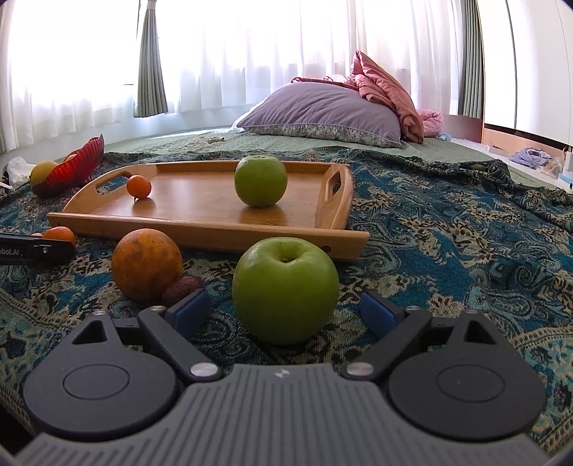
Operator: Quick one: depth of the surface at x=334, y=67?
Robot: Maybe 1420 mm.
Operator: depth of the surface at x=395, y=14
Robot: Roughly 1173 mm from the viewpoint.
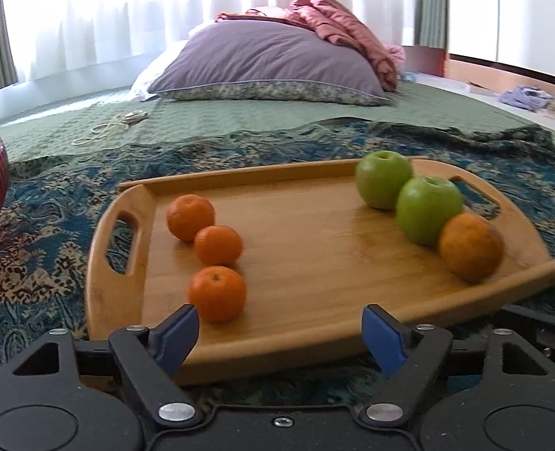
Operator: Quick one: depth of the surface at x=319, y=273?
Robot: Maybe 254 mm.
Operator: depth of the surface at x=194, y=293
Robot: Roughly 203 mm from the viewpoint.
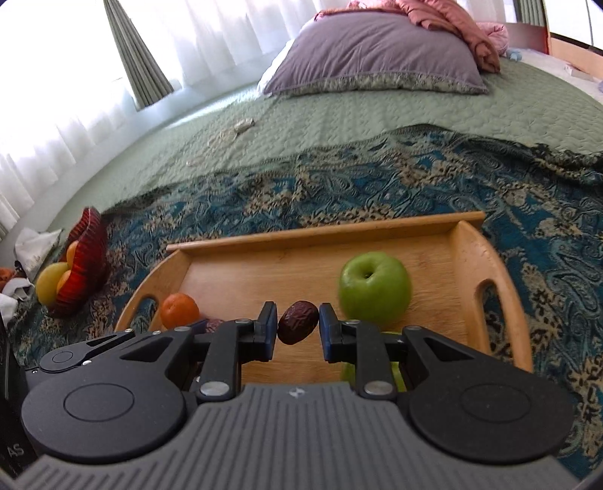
Operator: Quick one: depth of the surface at x=189, y=198?
Robot: Maybe 492 mm.
Operator: depth of the surface at x=289, y=239
Robot: Roughly 292 mm from the viewpoint.
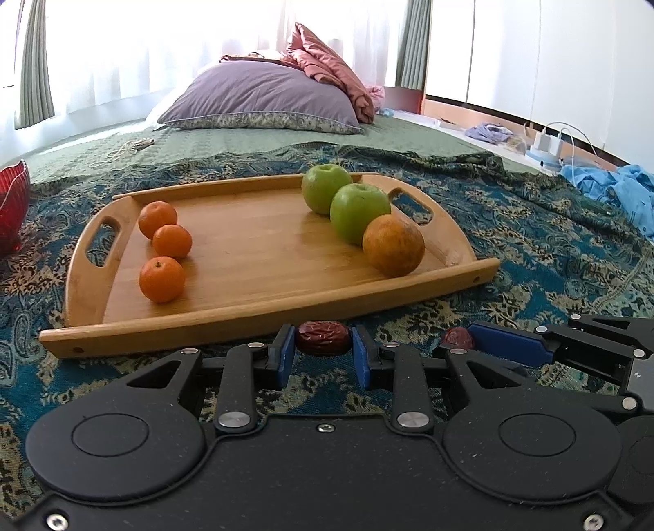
Operator: Quick one: depth of the surface at x=88, y=126?
Robot: Maybe 1170 mm.
Operator: depth of the surface at x=476, y=32
Robot: Roughly 1037 mm from the viewpoint.
